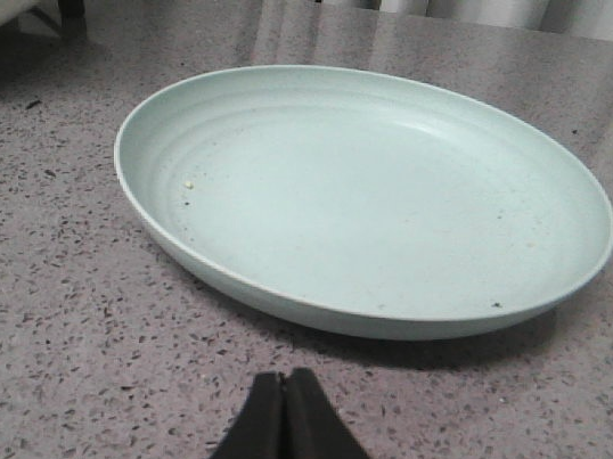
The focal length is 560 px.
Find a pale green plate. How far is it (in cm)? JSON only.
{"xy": [366, 195], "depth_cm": 25.9}
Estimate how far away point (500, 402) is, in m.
0.17
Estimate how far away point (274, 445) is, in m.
0.08
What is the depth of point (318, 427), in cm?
8.9
